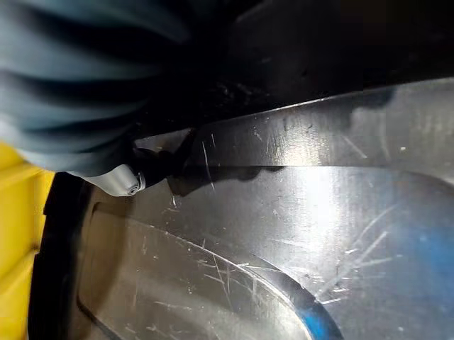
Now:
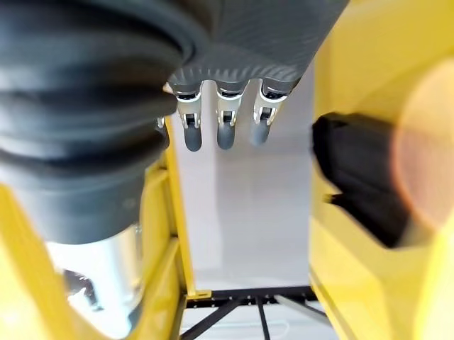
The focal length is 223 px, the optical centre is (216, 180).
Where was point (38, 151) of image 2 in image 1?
moved
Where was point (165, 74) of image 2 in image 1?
on the gripper
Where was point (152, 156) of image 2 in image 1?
on the gripper
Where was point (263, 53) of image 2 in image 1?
moved
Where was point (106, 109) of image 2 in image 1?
on the gripper
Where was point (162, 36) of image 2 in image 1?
on the gripper
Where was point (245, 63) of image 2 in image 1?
moved
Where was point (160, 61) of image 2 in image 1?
on the gripper
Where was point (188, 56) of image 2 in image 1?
on the gripper
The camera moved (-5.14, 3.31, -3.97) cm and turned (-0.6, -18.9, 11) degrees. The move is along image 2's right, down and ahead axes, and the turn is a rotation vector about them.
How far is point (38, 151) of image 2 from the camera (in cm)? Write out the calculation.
Match in image 1: it moved, so can't triangulate
Estimated depth ≈ 6.4 cm
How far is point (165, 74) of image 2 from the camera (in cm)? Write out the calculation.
Match in image 1: it moves with the camera, so can't triangulate
Estimated depth ≈ 7.3 cm
